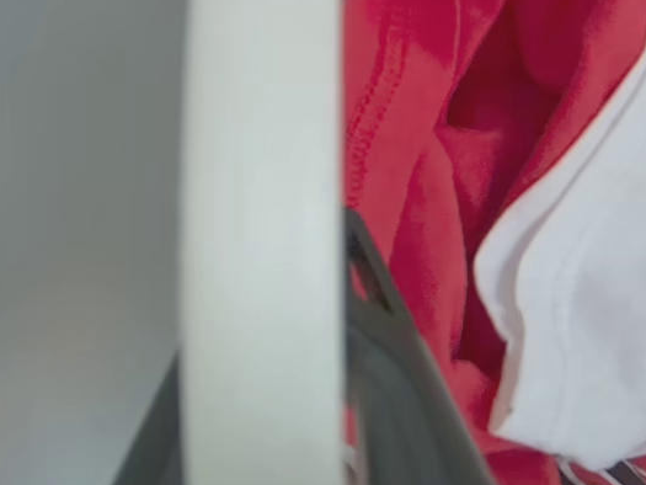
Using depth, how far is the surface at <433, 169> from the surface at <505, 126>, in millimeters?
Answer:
roughly 26 mm
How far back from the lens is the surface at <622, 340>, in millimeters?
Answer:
roughly 134 mm
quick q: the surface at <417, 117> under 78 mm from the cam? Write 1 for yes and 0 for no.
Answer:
0
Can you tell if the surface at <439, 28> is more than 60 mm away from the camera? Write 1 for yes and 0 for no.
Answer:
1
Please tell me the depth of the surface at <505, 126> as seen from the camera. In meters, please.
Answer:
roughly 0.128 m
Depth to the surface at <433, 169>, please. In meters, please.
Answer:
roughly 0.112 m
